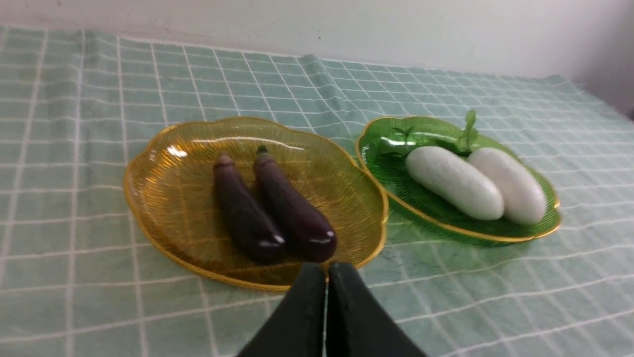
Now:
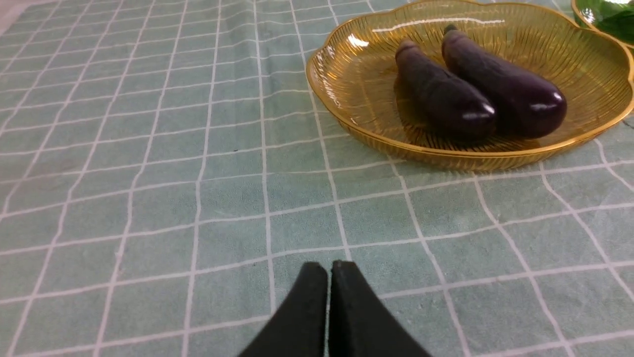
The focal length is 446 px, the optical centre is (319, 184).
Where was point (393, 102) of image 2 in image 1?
[207, 211]
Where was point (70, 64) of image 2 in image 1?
out of view
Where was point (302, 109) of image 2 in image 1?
[117, 210]
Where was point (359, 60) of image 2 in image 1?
[180, 163]
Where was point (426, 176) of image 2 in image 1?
[226, 294]
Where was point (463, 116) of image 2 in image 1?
[259, 244]
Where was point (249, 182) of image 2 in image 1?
[52, 295]
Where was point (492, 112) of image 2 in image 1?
[282, 241]
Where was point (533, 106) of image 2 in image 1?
[312, 240]
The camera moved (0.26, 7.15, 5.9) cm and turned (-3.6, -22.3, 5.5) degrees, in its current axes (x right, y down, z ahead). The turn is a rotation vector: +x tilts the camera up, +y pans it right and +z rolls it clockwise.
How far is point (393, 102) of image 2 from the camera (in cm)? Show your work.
Match in image 1: (207, 211)
Lens distortion: small
With the camera's turn undone = (207, 211) rotated by (3.6, 22.3, -5.5) degrees = (385, 184)
Disparity in y = 184 - 102 = 82 px
Pixels from centre = 184 - 184 = 0 px
Depth = (focal length × move down - pixels from centre × move ahead) / disparity = (446 × 7.15 - 0 × 5.9) / 82 = (3188.9 - 0) / 82 = 3188.9 / 82 = 38.9 cm
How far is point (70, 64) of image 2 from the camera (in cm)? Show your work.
Match in image 1: out of view, so can't triangulate
Depth by eye ≈ 49.9 cm
